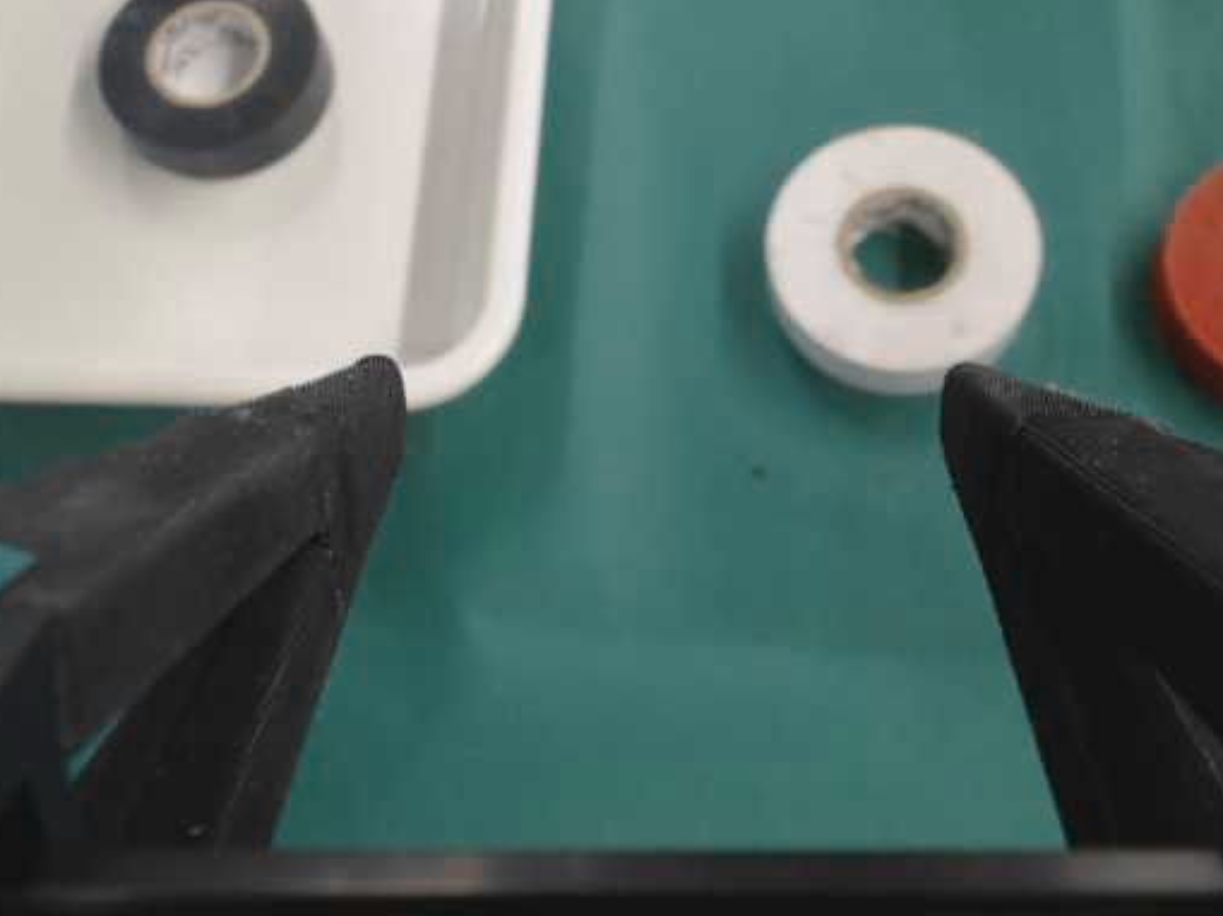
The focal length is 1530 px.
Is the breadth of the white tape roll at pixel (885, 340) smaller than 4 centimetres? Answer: no
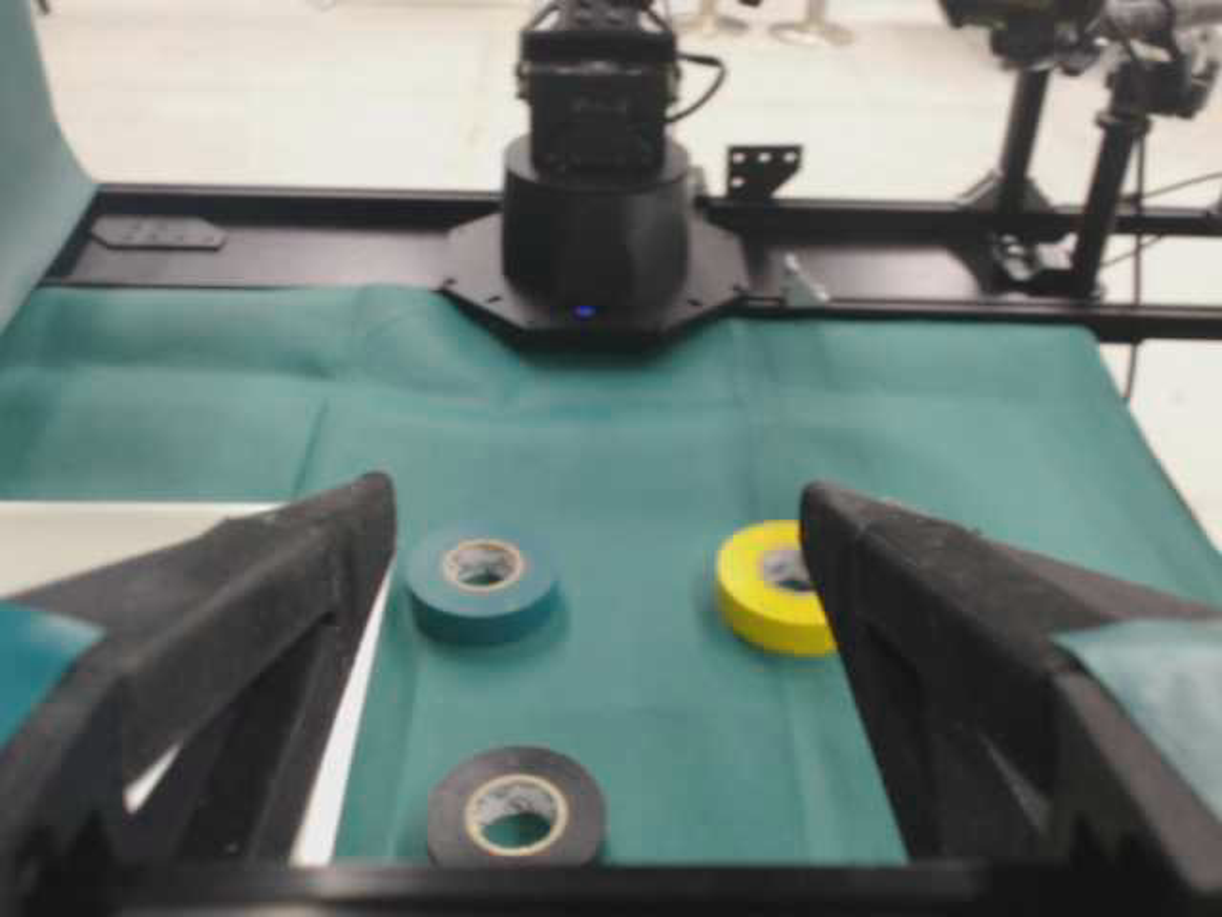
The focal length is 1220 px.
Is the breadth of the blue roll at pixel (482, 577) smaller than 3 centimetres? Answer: no
